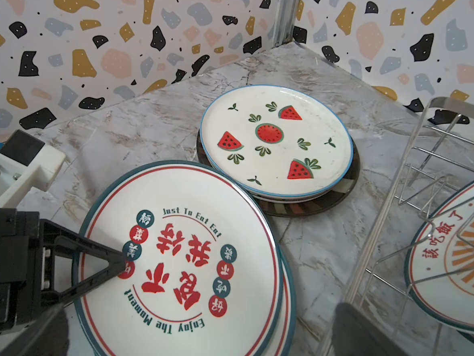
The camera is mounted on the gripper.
does the dark-rimmed plate at (302, 209) fall within 20 centimeters of gripper tips
Reply YES or NO.
NO
How far left or right should I steer the arm to line up with the top character plate at (180, 347)?
Left by 1.6 centimeters
Question for the scene: gripper goes 20 centimeters ahead in its facing direction — is the top character plate at (180, 347) still beyond it? Reply YES or NO.
NO
